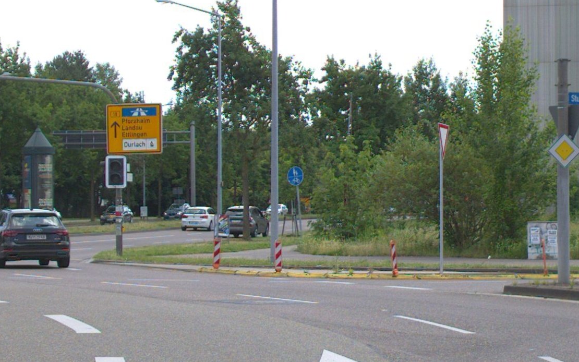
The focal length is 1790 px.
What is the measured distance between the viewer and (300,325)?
63.9 feet

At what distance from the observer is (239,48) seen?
7763cm

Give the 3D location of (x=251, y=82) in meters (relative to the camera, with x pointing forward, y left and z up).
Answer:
(78.47, 1.68, 4.28)

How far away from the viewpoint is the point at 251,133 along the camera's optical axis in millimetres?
79230

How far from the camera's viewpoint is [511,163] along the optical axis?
4895 centimetres

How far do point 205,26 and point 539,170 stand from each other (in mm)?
30540

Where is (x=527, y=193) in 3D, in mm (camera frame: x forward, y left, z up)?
(49201, -6564, -331)

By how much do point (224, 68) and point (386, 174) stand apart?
2645 cm

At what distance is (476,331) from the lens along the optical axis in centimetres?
1908

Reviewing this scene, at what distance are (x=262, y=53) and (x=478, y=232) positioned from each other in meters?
27.3

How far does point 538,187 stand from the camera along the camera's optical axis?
4907 centimetres

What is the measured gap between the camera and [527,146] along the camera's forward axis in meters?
48.5

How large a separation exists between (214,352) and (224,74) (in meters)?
62.2

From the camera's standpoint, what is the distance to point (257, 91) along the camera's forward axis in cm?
7749

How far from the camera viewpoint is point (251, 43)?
78.3 metres

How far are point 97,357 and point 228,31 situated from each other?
207ft

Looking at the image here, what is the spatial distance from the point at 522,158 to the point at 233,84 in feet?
88.2

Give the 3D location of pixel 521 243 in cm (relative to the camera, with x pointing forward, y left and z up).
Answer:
(4906, -639, -170)
